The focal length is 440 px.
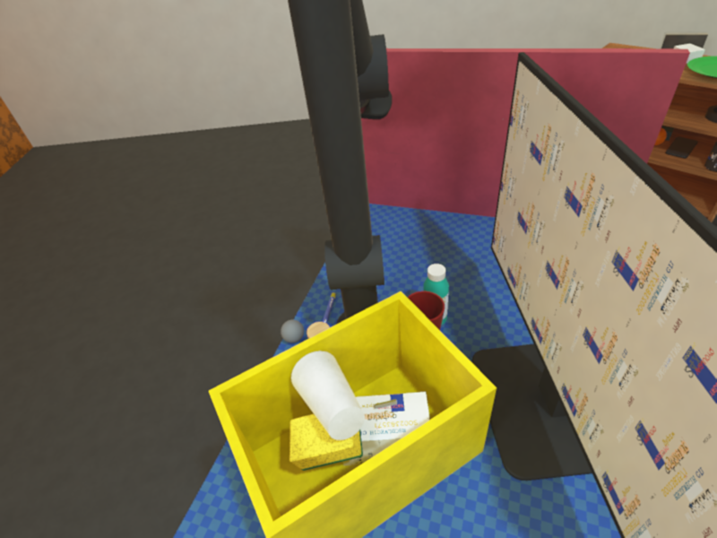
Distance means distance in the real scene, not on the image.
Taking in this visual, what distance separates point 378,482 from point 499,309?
0.447 metres

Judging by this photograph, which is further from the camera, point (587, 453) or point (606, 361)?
point (587, 453)

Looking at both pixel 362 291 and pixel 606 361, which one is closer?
pixel 606 361

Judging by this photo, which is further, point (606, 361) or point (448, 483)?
point (448, 483)

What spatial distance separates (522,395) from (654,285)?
36.8cm

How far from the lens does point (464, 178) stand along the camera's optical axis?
100.3 centimetres

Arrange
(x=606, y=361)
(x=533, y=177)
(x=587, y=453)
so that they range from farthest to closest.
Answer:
(x=533, y=177), (x=587, y=453), (x=606, y=361)

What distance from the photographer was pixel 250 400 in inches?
23.77

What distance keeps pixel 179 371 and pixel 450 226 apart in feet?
4.145

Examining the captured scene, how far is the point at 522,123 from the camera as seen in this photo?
61.8cm

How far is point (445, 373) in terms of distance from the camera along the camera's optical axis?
61.6 centimetres

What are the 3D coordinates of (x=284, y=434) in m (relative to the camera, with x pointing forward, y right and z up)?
(0.692, -0.116, -0.259)

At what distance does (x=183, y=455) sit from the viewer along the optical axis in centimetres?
148.5

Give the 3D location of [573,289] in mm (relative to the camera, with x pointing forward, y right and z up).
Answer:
(525, 255, -24)

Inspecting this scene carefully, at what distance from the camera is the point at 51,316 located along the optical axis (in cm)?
204.1

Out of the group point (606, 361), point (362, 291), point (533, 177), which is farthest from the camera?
point (362, 291)

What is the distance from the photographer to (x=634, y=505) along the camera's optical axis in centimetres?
44.6

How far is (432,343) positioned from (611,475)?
25.0 centimetres

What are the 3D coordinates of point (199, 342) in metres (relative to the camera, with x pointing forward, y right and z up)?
(1.842, -0.664, -0.305)

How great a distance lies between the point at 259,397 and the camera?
0.611 meters

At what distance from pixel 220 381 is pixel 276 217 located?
1048 mm

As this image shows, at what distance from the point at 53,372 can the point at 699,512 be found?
2.105 m

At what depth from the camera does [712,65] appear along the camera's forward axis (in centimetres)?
152.9
